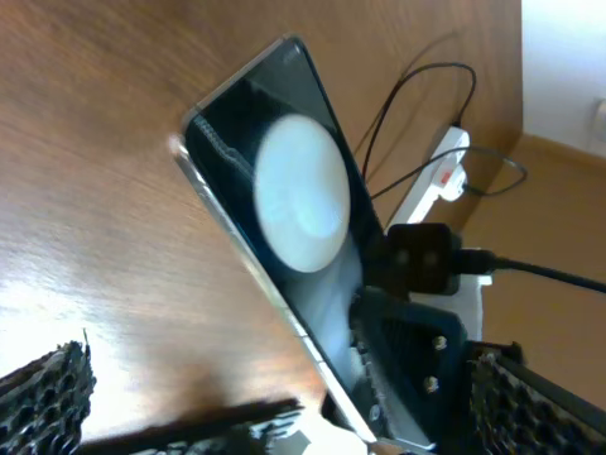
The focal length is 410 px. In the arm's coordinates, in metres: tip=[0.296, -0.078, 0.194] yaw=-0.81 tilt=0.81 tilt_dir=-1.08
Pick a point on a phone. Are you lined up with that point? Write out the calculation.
Phone: at (274, 90)
Spot straight below the gripper: (3, 119)
Error right in the picture ≈ 0.051 m
Error up in the picture ≈ 0.039 m
Picture right, in the arm's axes = (cos(yaw), sin(yaw)) = (cos(-0.81), sin(-0.81)) = (0.689, -0.724)
Picture up, in the arm's axes = (-sin(yaw), cos(yaw)) = (0.724, 0.689)
Move = error right × picture right + error up × picture up = 0.051 × (0.689, -0.724) + 0.039 × (0.724, 0.689) = (0.063, -0.010) m
New position = tip + move = (0.296, -0.078) + (0.063, -0.010) = (0.359, -0.088) m
Distance to move = √(0.063² + (-0.010)²) = 0.064 m
Lined up (within 0.02 m)? 0.064 ≥ 0.02, so no
